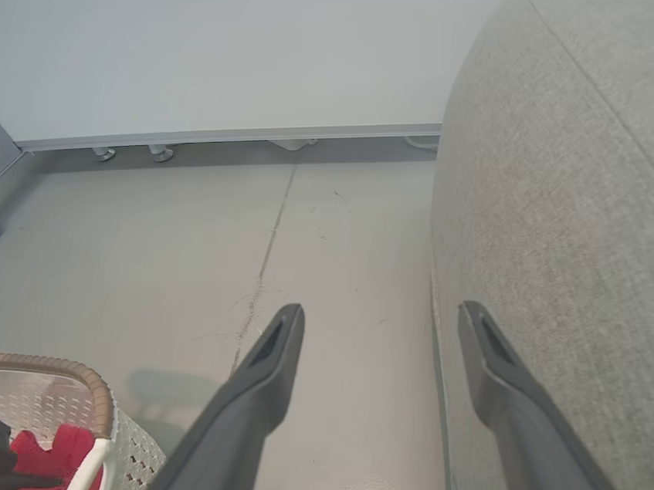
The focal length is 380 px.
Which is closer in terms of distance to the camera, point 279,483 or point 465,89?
point 465,89

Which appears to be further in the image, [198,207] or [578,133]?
[198,207]

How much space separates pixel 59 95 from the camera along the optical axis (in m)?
0.655

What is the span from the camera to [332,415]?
0.391 meters

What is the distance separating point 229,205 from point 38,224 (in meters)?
0.325

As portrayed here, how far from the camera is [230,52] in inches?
22.75

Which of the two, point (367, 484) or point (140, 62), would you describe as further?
point (140, 62)

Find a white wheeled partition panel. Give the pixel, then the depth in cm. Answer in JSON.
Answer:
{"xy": [191, 49], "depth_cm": 58.2}

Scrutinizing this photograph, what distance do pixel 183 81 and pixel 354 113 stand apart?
257 mm

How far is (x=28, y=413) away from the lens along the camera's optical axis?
0.357 meters

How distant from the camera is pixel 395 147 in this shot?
0.734 m

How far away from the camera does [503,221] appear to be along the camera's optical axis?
15.8 centimetres

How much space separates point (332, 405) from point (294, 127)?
0.445m

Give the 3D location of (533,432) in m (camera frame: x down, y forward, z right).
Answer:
(0.034, 0.062, 0.038)

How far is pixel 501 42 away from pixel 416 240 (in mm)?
354

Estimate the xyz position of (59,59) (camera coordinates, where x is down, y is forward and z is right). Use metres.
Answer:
(-0.267, 0.612, -0.384)

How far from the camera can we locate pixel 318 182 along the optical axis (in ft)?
2.241

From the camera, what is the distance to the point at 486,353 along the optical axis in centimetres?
8.2
